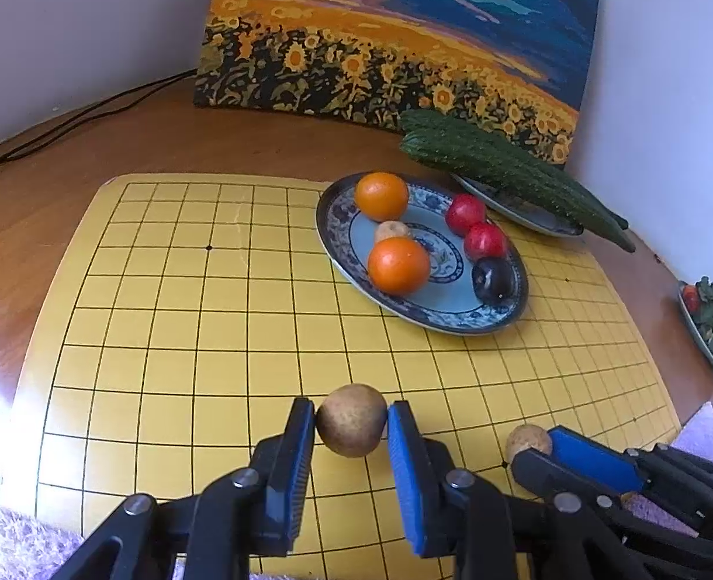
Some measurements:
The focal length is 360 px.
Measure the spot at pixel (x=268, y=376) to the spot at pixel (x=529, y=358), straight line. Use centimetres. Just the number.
15.6
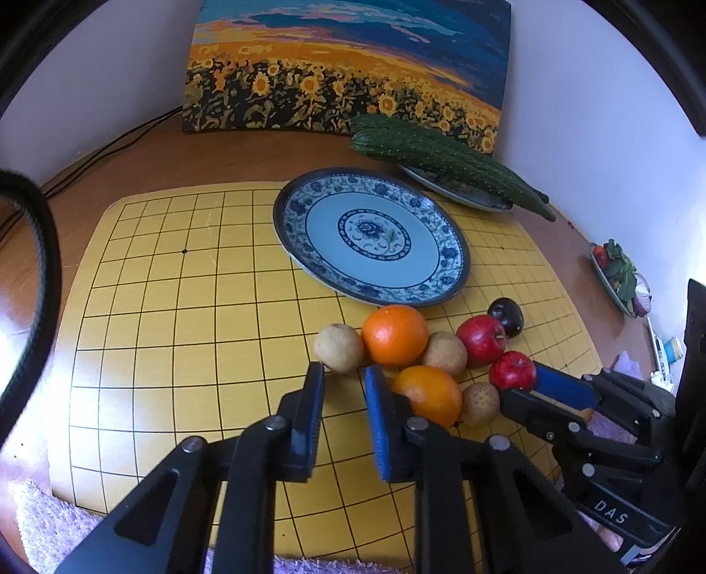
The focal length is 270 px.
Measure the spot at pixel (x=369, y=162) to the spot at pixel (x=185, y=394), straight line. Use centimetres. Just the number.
28.8
